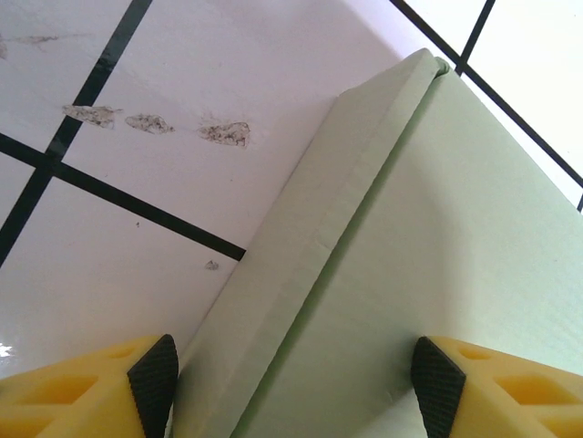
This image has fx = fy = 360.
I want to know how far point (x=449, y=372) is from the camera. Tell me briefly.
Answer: Approximately 7.4 cm.
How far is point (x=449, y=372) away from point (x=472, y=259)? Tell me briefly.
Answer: Straight line: 3.3 cm.
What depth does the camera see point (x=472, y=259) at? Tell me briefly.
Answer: Roughly 9.4 cm from the viewpoint.
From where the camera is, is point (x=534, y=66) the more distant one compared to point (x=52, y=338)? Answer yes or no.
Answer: Yes.
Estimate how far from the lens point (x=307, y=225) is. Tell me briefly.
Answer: It's 7.9 cm away.
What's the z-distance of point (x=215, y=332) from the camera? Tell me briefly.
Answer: Somewhere near 9.1 cm.
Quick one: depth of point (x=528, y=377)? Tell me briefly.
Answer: It's roughly 6.9 cm from the lens.
